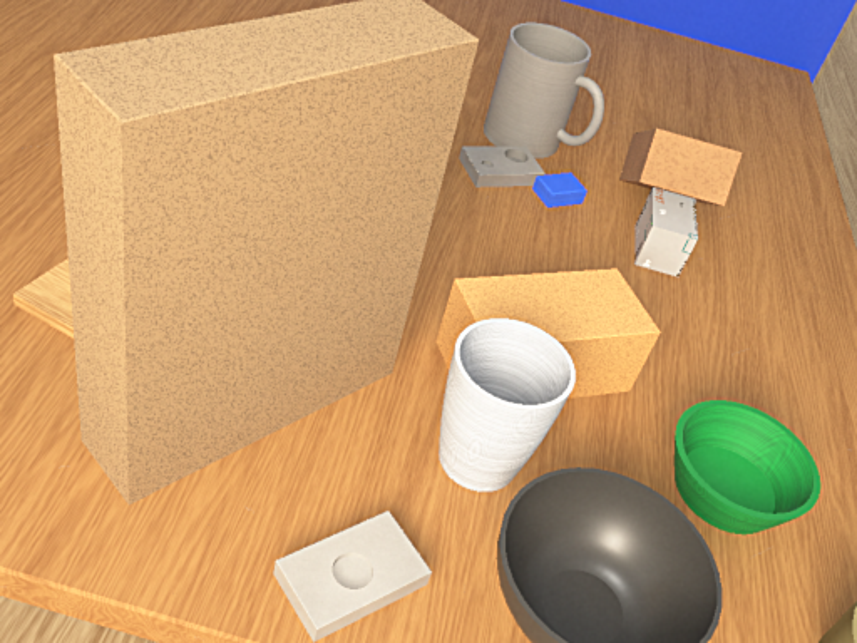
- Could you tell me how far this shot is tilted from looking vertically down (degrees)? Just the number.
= 48
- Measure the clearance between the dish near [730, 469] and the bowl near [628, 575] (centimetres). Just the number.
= 5
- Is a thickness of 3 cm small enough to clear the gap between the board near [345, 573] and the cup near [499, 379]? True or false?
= True
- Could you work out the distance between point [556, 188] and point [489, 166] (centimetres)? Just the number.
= 7
